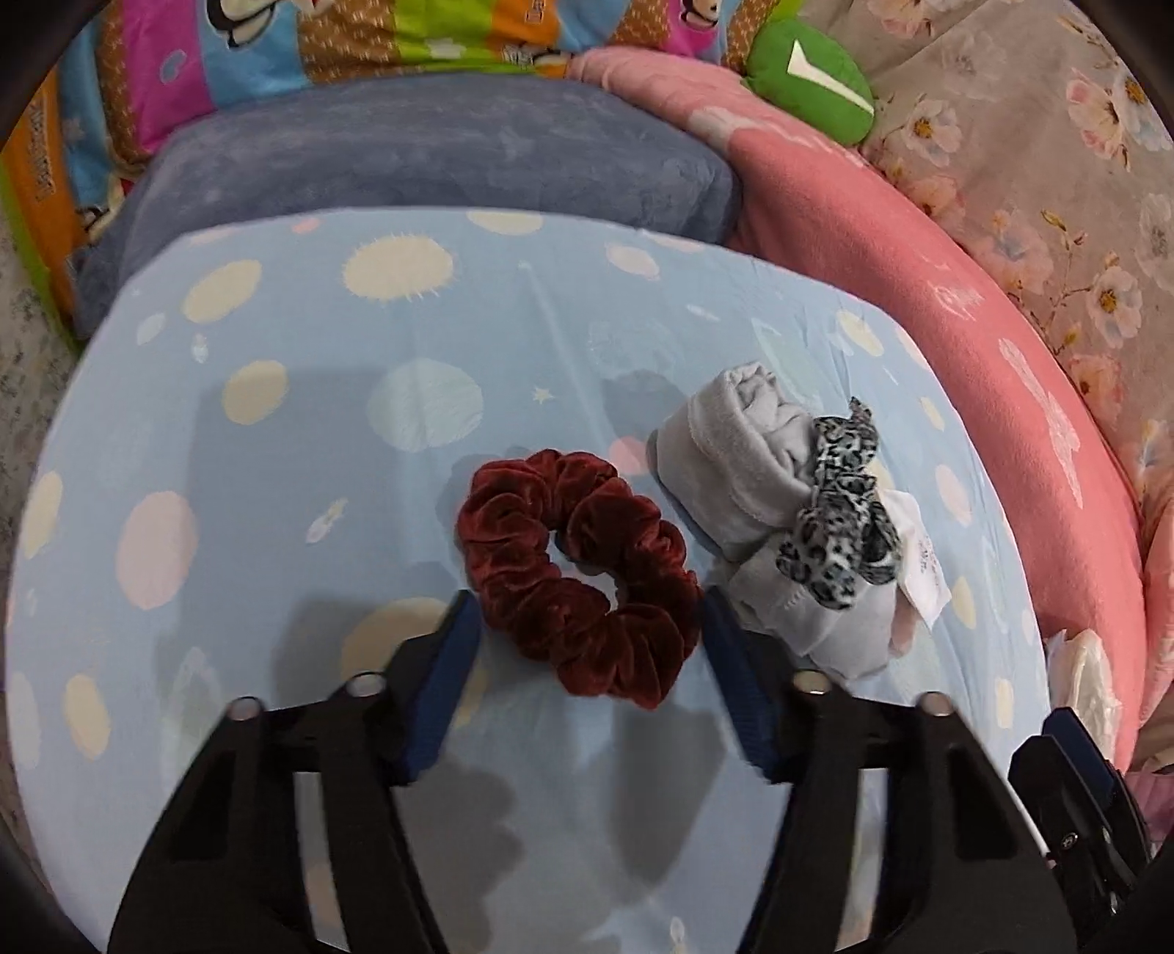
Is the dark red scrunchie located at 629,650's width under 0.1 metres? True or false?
True
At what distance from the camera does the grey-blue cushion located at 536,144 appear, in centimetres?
Depth: 36.0 centimetres.
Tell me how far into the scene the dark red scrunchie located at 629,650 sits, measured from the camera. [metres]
It's roughly 0.119 metres from the lens.
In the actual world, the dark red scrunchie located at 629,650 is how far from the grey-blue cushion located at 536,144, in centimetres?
approx 45.5 centimetres
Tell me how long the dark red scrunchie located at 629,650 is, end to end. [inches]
It comes to about 3.3 inches.
